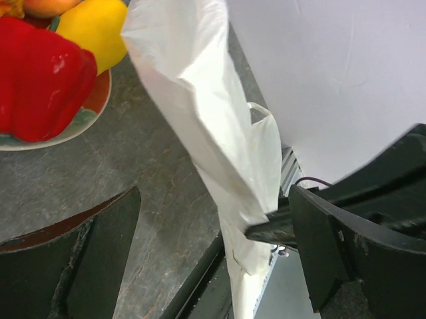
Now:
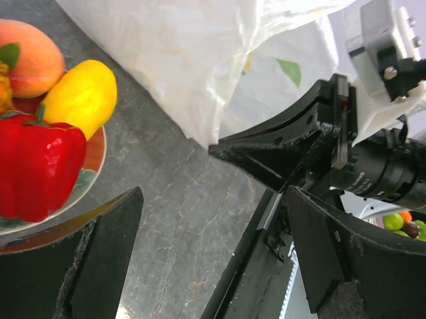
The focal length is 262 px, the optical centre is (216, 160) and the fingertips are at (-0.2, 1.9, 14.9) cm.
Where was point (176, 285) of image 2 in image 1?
[159, 252]
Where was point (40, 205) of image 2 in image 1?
[35, 124]
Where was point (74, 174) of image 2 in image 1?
[76, 103]
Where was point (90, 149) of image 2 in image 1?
[93, 91]
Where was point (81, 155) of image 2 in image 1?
[89, 84]
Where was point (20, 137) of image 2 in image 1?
[31, 38]
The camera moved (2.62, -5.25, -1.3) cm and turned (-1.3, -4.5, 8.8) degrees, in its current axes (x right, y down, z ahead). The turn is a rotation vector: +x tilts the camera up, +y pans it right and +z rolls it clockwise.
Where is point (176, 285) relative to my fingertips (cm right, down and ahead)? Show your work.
In image 1: (159, 252)
Lens distortion: small
Without the rotation = (159, 252) rotated by (1.3, 4.5, -8.8) degrees = (194, 250)
Disparity in y = 250 - 285 = -35 px
Pixels from centre = 250 - 160 = 90 px
Depth = (focal length * move down - pixels from centre * move ahead) / disparity = (262 * (-5.25) - 90 * (-1.3)) / (-35) = (-1375.5 - (-117)) / (-35) = -1258.5 / (-35) = 36.0 cm
Right of the camera ≈ -5.6 cm
Down from the camera ≈ 17.4 cm
From the fingertips = (right, down, depth) - fingertips = (-5.6, 17.4, 36.0) - (-0.2, 1.9, 14.9) = (-5.4, 15.5, 21.1) cm
Is that point where the fingertips would close? no
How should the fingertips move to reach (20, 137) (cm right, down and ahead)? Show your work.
In image 1: (31, 38)
Lens distortion: small
Without the rotation = (31, 38) rotated by (1.3, 4.5, -8.8) degrees = (43, 64)
Disparity in y = 64 - 137 = -73 px
Pixels from centre = 64 - 160 = -96 px
Depth = (focal length * move down - pixels from centre * move ahead) / disparity = (262 * (-5.25) - (-96) * (-1.3)) / (-73) = (-1375.5 - 124.8) / (-73) = -1500.3 / (-73) = 20.6 cm
Right of the camera ≈ -15.7 cm
Down from the camera ≈ -1.8 cm
From the fingertips = (right, down, depth) - fingertips = (-15.7, -1.8, 20.6) - (-0.2, 1.9, 14.9) = (-15.5, -3.7, 5.7) cm
Is that point where the fingertips would close? no
